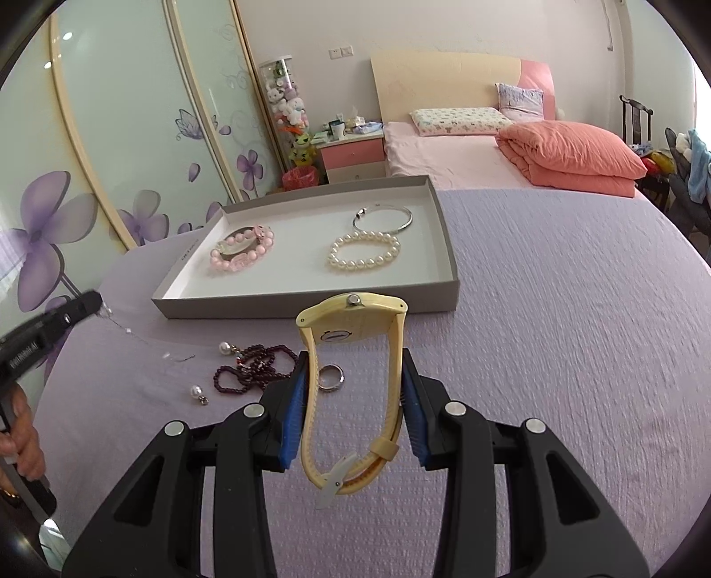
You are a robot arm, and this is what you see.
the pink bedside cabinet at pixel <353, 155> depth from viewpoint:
175 centimeters
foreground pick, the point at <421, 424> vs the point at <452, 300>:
the point at <421, 424>
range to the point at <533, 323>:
19 centimeters
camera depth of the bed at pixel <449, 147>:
128 centimeters
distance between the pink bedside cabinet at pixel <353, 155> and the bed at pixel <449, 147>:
72 centimeters
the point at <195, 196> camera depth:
113 centimeters
